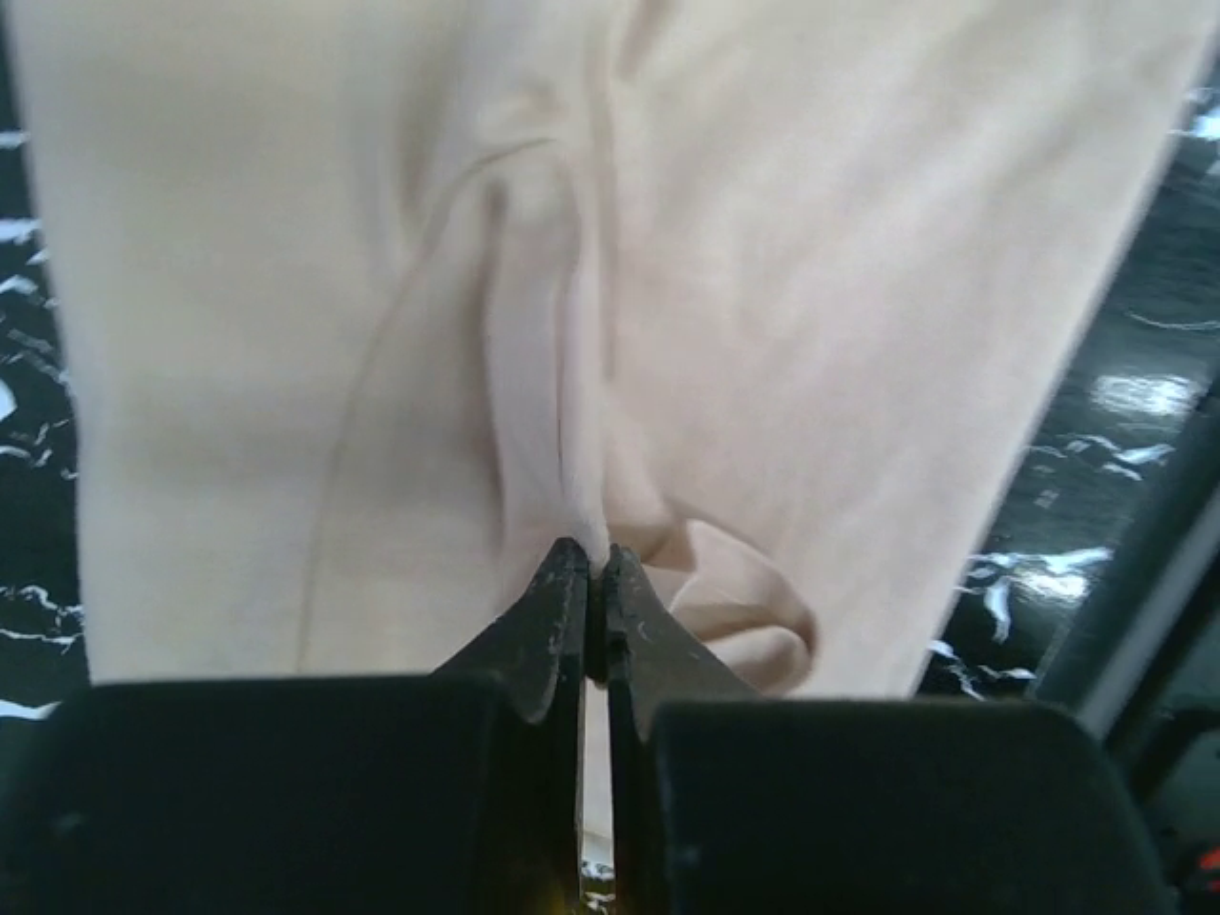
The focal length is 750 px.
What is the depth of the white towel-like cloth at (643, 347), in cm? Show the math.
Physical span ≈ 23.5 cm
Edge pixels: (67, 347), (1072, 347)
Span in pixels = 1072 - 67 = 1005 px
Depth = focal length * physical span / span in pixels = 750 * 23.5 / 1005 = 17.5 cm
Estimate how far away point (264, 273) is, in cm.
16.1
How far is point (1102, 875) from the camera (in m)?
0.03
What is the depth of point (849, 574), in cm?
20.2
